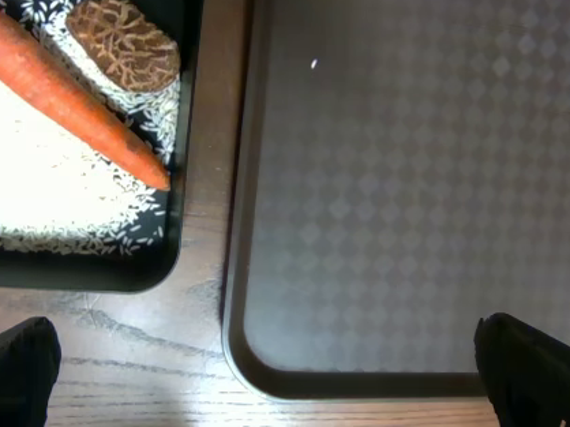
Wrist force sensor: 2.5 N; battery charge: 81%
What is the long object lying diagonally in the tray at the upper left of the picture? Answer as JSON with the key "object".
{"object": "carrot"}

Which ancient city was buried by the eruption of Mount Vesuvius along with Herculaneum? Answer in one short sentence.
Pompeii was buried by the eruption in AD 79.

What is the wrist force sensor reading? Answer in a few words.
2.5 N

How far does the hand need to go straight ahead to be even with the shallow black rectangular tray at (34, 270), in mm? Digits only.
133

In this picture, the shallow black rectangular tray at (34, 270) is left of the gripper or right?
left

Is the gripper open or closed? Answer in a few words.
It is open.

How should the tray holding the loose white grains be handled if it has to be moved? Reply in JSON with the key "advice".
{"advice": "Keep it level and move it slowly so the grains don't spill."}

